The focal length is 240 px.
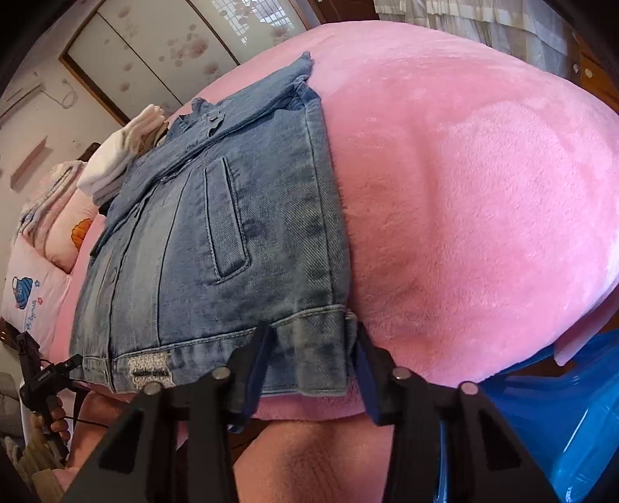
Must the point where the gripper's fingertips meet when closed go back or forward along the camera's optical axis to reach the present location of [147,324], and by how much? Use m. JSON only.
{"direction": "forward", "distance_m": 0.022}

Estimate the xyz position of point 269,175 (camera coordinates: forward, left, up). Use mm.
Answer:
(152, 27, 63)

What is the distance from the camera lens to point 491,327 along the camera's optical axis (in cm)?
7.1

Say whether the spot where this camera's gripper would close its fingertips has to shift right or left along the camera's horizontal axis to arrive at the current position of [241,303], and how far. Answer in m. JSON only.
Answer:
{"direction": "left", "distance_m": 0.038}

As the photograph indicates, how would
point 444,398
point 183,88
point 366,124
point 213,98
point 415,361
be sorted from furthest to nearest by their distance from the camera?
1. point 183,88
2. point 213,98
3. point 366,124
4. point 415,361
5. point 444,398

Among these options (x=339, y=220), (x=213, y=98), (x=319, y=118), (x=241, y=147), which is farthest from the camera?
(x=213, y=98)

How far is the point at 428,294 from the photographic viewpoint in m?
0.088

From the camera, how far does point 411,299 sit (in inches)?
3.58

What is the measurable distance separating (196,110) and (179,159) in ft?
0.817

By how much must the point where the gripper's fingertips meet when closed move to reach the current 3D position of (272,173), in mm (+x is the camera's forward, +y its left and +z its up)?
(23, 27, 101)

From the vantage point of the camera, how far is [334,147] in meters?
0.140

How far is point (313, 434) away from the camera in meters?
0.093

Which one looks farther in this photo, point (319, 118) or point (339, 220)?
point (319, 118)

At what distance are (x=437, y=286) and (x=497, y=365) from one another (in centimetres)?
4.4

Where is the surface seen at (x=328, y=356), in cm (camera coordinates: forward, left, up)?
(9.6, -0.8, -3.8)

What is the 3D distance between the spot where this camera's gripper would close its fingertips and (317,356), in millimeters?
31

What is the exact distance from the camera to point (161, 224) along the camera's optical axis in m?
0.201

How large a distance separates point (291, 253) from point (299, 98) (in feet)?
0.628

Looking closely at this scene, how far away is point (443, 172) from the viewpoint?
0.097 m

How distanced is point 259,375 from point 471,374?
86 millimetres

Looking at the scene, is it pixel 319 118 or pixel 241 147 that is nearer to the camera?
pixel 319 118

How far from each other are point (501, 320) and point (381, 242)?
6.4cm

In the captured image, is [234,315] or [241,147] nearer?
[234,315]

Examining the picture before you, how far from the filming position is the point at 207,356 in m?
0.122

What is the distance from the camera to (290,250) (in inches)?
4.79

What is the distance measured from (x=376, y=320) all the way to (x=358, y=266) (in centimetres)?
2.6

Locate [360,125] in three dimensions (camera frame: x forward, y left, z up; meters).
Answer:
(0.140, -0.035, 0.097)
